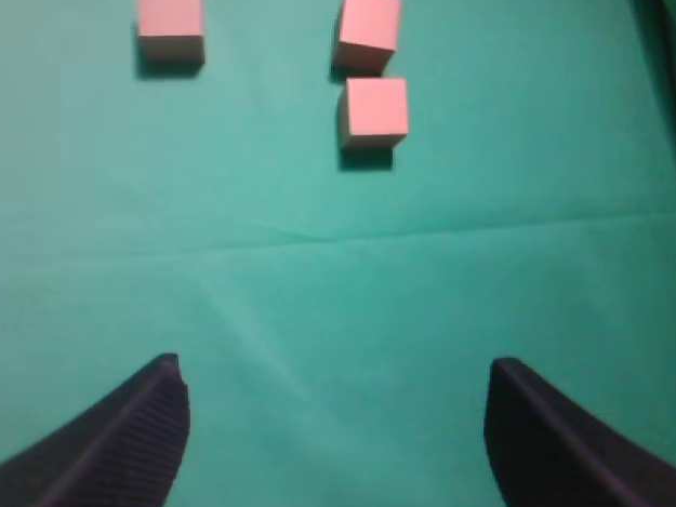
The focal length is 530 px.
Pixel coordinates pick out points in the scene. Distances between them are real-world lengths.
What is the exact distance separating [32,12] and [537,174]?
0.277 m

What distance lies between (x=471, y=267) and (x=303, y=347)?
99 mm

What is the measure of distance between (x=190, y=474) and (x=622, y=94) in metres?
0.310

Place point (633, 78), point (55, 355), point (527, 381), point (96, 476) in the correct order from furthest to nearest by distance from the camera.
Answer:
point (633, 78)
point (55, 355)
point (527, 381)
point (96, 476)

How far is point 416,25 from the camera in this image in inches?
11.52

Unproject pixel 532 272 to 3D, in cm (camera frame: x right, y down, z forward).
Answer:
(10.6, 1.1, 29.1)

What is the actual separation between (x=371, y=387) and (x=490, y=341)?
68 millimetres

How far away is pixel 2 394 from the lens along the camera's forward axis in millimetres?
246

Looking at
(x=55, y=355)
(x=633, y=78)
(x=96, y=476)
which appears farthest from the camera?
(x=633, y=78)

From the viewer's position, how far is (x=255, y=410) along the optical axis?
0.263m

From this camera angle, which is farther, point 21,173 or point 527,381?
point 21,173

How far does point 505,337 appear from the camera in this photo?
0.937 feet

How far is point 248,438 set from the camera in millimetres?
262

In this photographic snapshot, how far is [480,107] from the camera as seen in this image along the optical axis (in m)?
0.294

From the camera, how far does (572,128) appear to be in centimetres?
30.1

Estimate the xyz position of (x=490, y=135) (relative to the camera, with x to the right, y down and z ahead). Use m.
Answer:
(0.085, -0.066, 0.294)

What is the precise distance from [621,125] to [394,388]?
0.199 m

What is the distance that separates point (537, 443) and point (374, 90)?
0.668 feet

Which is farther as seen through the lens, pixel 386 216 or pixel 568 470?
pixel 386 216

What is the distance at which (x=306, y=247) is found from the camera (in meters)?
0.273

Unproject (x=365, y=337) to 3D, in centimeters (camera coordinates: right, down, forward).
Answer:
(1.4, 4.3, 27.4)

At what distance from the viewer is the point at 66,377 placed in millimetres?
251

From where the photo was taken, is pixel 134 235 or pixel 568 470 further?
pixel 134 235
